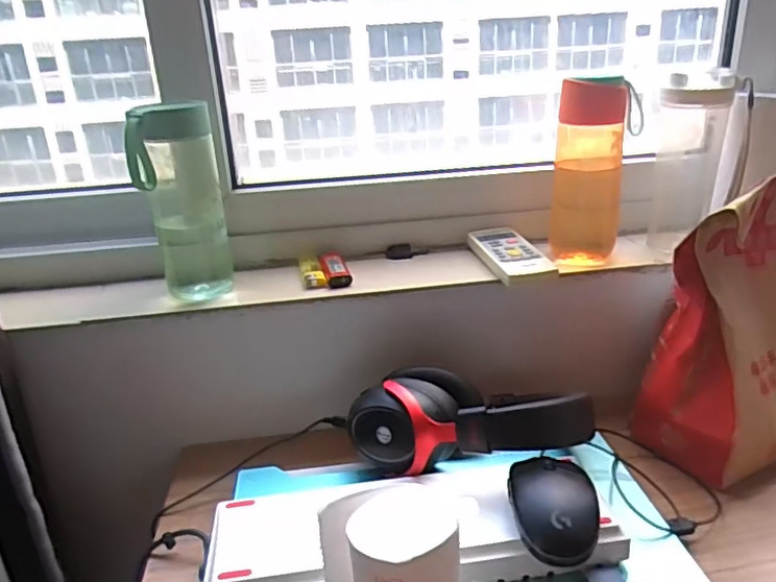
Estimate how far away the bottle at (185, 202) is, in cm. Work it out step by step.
Endpoints: (161, 103), (193, 303)
Actual span ≈ 19.8 cm
Apparent span = √((193 - 161)² + (303 - 103)²) = 203 px
Focal length ≈ 610 px
Depth = focal length × actual span / apparent span = 610 × 19.8 / 203 = 59.5 cm
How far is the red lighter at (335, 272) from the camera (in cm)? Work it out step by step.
Endpoints: (329, 252), (342, 288)
Actual span ≈ 4.1 cm
Apparent span = √((342 - 329)² + (288 - 252)²) = 38 px
Depth = focal length × actual span / apparent span = 610 × 4.1 / 38 = 65.8 cm
